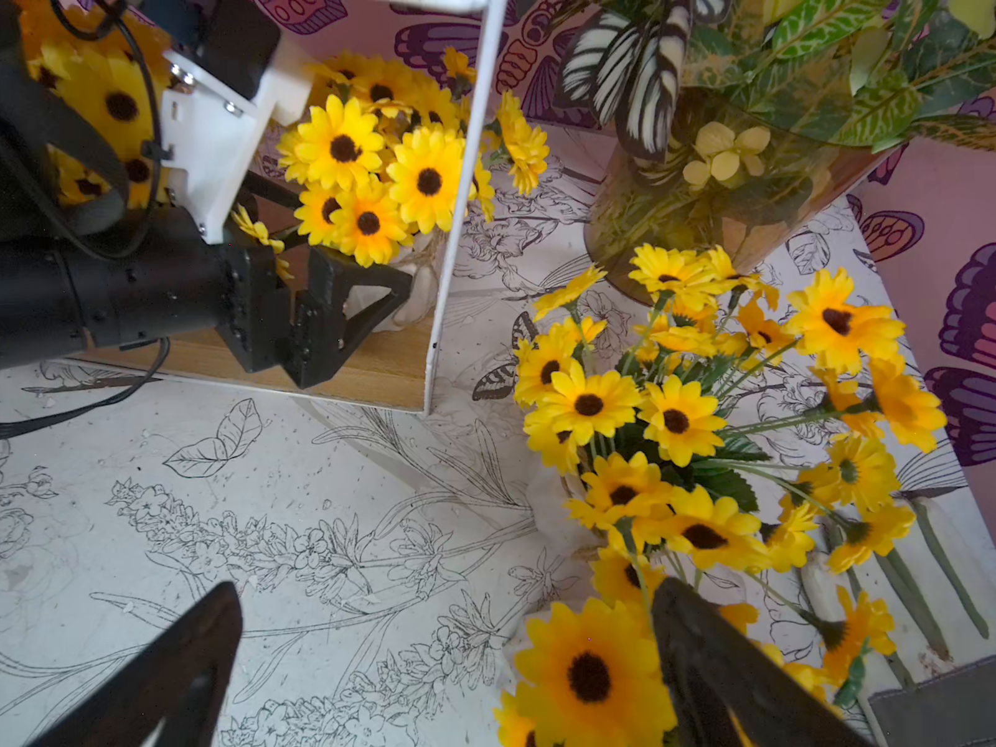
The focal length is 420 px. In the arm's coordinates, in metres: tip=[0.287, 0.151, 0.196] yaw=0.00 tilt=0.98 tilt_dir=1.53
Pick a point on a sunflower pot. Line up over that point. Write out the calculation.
Sunflower pot: at (741, 213)
Going straight down, the gripper lands at: (431, 616)
Offset right in the picture ≈ 0.206 m
Offset up in the picture ≈ 0.224 m
Picture right, in the arm's axes = (cos(yaw), sin(yaw)) = (cos(0.00), sin(0.00)) = (1.000, 0.000)
Picture up, in the arm's axes = (-sin(yaw), cos(yaw)) = (0.000, 1.000)
Move = offset right × picture right + offset up × picture up = 0.206 × (1.000, 0.000) + 0.224 × (0.000, 1.000) = (0.206, 0.224) m
Target = tip + move = (0.287, 0.151) + (0.206, 0.224) = (0.493, 0.375) m
Distance to move = √(0.206² + 0.224²) = 0.304 m
Lined up already (within 0.02 m)? 0.304 ≥ 0.02, so no
